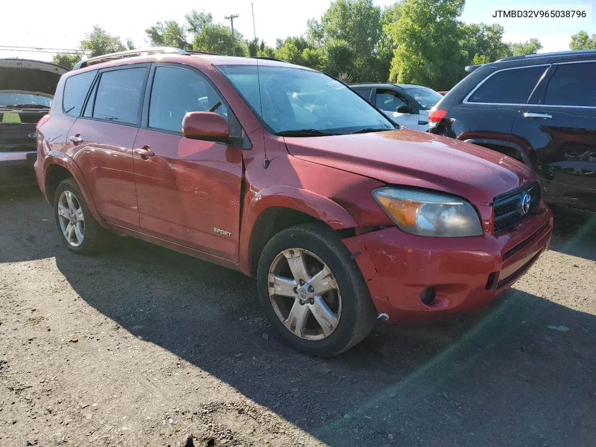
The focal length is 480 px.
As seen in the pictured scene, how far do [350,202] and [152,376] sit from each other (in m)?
1.49

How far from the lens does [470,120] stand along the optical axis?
5.37 meters

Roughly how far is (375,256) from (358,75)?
5111 centimetres

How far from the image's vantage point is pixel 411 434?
2.25 m

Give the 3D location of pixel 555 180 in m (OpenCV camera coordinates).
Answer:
(2.55, -0.42, 4.79)

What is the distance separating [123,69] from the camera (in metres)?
4.21

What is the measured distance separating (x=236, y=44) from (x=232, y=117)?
249 ft

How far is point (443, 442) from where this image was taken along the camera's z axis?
219 cm

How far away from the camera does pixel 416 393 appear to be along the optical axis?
2.57 meters

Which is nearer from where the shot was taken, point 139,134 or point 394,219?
point 394,219

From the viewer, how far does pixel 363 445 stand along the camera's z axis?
2186 mm

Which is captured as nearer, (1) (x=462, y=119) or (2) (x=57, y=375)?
(2) (x=57, y=375)

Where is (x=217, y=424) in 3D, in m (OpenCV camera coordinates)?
(-0.39, 0.97, 2.34)

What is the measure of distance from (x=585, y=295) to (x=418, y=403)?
83.0 inches

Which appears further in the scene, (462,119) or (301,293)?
(462,119)

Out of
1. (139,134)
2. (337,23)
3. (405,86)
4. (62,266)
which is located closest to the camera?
(139,134)

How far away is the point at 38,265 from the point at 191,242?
2020 mm

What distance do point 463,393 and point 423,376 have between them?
24 centimetres

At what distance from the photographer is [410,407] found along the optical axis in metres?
2.45

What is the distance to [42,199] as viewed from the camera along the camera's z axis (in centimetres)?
752

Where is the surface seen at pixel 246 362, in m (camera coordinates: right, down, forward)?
(-0.31, 0.83, 2.88)

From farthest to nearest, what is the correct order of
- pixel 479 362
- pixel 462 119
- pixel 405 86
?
pixel 405 86 → pixel 462 119 → pixel 479 362

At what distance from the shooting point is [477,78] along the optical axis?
18.3 ft
